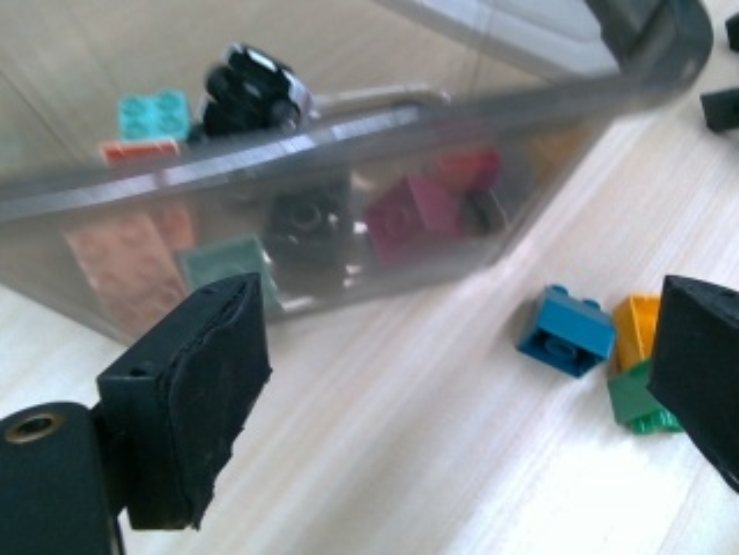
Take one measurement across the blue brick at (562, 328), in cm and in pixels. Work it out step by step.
Physical size ≈ 3.3 cm
Opposite edges: (536, 315), (610, 352)
Apparent size = √((610 - 536)² + (352 - 315)²) = 83 px
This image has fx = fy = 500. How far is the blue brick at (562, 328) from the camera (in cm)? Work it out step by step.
Depth = focal length · physical size / apparent size = 500 · 3.3 / 83 = 19.9 cm
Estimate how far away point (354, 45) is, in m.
0.313
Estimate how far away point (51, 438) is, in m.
0.060
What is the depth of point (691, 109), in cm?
31.5
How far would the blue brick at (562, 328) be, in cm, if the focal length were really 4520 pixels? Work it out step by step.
Depth = focal length · physical size / apparent size = 4520 · 3.3 / 83 = 179.7 cm
